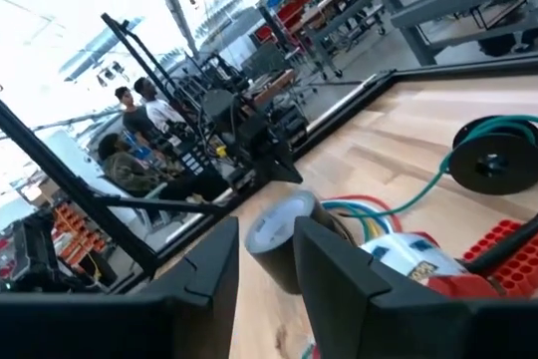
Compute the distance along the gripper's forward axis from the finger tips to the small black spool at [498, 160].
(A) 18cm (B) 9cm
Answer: A
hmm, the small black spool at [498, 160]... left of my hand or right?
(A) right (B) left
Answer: A
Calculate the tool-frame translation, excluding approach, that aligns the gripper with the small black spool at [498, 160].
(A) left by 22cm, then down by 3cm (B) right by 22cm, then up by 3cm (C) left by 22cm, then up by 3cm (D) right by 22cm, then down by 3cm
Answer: D
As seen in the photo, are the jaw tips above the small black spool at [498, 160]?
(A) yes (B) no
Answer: B
